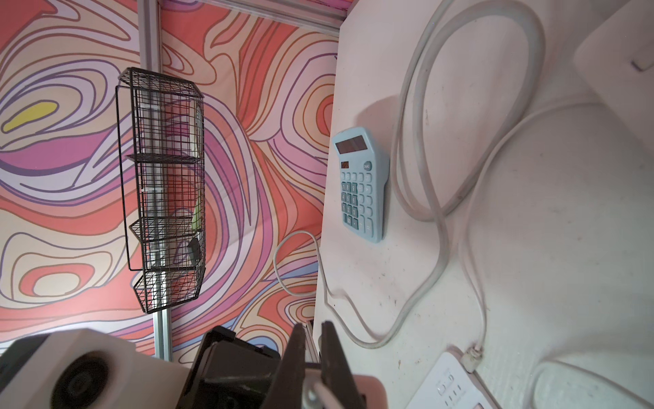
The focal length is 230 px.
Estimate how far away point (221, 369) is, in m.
0.142
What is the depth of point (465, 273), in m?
0.188
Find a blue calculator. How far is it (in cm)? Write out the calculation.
Position in the image: (362, 158)
Opposite edges: (358, 127), (372, 241)
Size in the image = sqrt((372 - 358)^2 + (241 - 127)^2) = 115 px
Physical size: about 14.5 cm
Depth = focal length * physical size / size in the image = 230 * 14.5 / 115 = 29.0 cm
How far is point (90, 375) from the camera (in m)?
0.099
